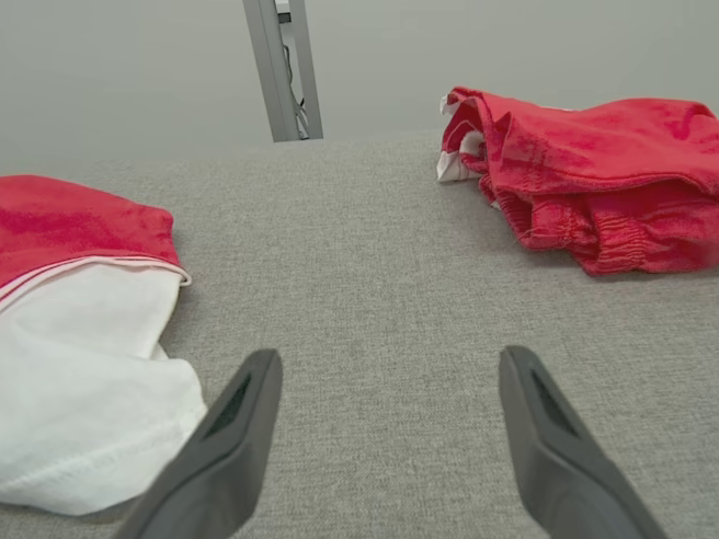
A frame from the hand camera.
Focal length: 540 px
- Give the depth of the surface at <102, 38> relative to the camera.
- 68.0 cm.
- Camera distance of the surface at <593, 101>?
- 72.5 cm.
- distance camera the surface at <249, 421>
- 8.5 cm.
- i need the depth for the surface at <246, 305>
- 24.0 cm.
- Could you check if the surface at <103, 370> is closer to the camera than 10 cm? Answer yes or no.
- No.
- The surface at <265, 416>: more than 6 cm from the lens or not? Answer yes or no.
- Yes.
